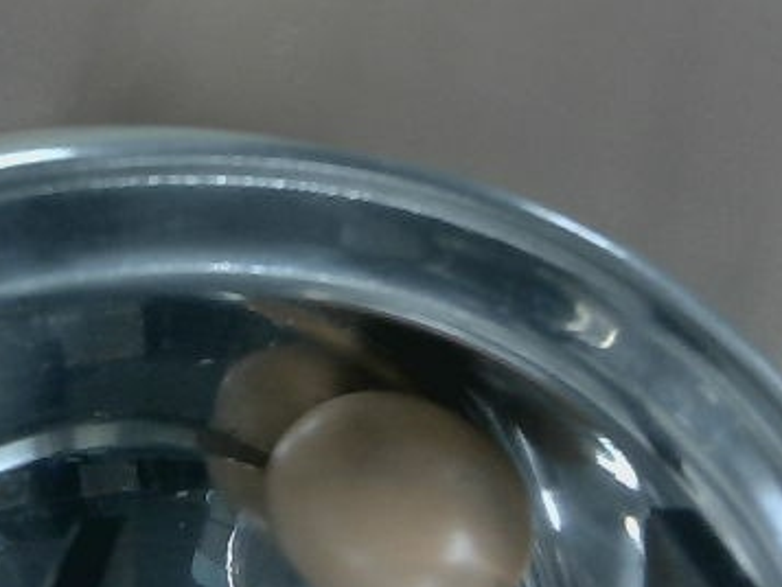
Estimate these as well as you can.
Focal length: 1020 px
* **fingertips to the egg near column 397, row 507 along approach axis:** 2.4 cm
